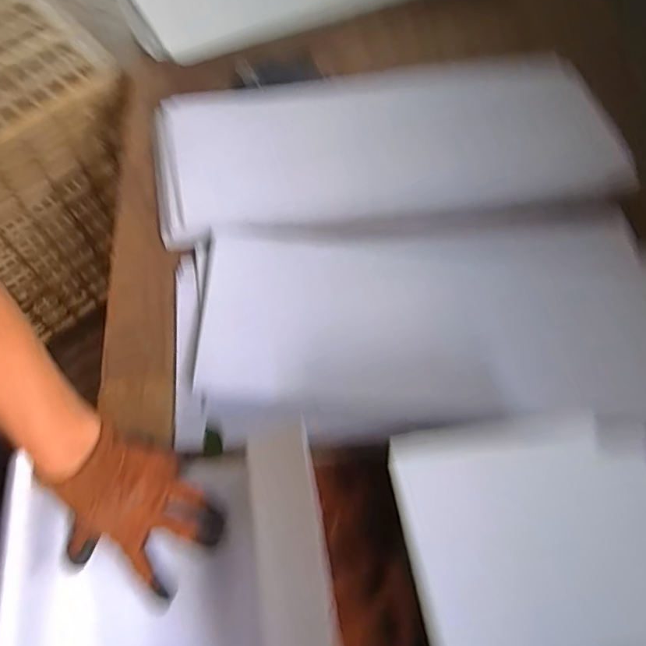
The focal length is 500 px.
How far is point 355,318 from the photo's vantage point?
64.4cm

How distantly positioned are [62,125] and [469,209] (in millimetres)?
719

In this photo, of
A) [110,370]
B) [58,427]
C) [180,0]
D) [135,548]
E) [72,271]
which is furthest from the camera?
[72,271]

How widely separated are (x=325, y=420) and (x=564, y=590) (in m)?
0.25

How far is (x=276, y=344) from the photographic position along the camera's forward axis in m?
0.62

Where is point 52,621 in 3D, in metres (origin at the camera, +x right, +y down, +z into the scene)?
(-0.233, 0.253, 0.434)

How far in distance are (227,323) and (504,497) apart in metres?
0.34

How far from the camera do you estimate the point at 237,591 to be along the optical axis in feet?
1.56

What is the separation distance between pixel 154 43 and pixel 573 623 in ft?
2.90

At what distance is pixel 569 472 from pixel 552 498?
26mm

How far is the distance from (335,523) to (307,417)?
11.8cm

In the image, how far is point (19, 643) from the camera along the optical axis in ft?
1.37

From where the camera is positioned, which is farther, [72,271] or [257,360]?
[72,271]

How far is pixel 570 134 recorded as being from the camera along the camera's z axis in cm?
75.5

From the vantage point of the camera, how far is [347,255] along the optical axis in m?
0.66

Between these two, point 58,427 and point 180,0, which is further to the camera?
point 180,0

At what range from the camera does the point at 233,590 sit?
475mm

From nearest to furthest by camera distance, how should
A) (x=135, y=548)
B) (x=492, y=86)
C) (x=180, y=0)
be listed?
1. (x=135, y=548)
2. (x=492, y=86)
3. (x=180, y=0)

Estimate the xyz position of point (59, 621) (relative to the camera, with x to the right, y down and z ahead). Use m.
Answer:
(-0.228, 0.255, 0.437)

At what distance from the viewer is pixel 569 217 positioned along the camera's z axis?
733mm

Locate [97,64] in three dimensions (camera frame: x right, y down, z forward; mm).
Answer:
(-431, -494, 862)

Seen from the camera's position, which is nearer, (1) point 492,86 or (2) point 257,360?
(2) point 257,360

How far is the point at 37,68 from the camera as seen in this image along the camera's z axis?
0.84 m
